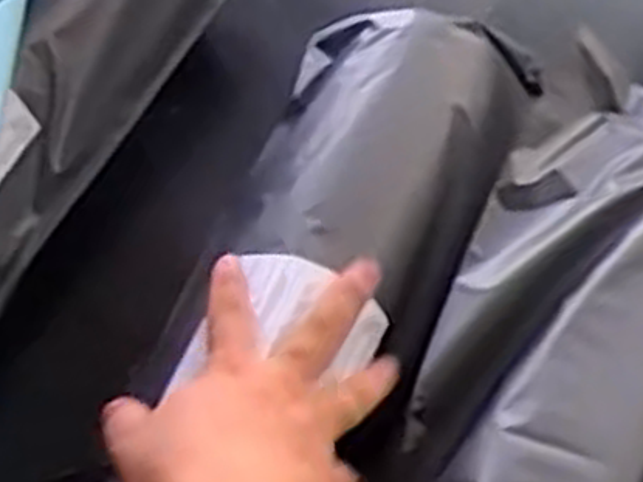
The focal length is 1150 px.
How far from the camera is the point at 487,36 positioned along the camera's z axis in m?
0.690

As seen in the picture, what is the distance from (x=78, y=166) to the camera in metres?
0.652

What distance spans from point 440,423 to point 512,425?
0.039 metres

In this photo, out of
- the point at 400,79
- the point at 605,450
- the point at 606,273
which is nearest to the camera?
the point at 605,450

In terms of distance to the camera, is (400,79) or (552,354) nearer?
(552,354)

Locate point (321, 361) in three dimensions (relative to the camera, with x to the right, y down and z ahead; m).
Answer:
(0.000, 0.056, 0.538)

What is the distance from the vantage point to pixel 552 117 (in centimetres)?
67.0

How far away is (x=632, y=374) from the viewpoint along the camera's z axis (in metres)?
0.553

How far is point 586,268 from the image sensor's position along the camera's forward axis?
0.605m

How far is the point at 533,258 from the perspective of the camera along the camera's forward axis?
0.611m

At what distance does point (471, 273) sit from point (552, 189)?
0.244 ft

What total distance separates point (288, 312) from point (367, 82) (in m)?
0.165

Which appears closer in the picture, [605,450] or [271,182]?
[605,450]

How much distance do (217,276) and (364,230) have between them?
0.275ft

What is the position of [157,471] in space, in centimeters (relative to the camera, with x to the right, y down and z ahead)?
(-6.6, 9.3, 46.5)

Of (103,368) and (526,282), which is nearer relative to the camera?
(526,282)

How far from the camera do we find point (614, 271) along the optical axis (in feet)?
1.958

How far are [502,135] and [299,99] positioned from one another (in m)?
0.123

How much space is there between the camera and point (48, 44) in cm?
64.7

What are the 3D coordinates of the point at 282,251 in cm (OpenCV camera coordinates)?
(-2.0, 0.5, 59.5)

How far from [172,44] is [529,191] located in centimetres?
23.0

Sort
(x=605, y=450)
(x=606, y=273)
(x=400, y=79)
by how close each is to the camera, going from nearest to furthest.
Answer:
(x=605, y=450) < (x=606, y=273) < (x=400, y=79)

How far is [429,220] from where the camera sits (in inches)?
25.02
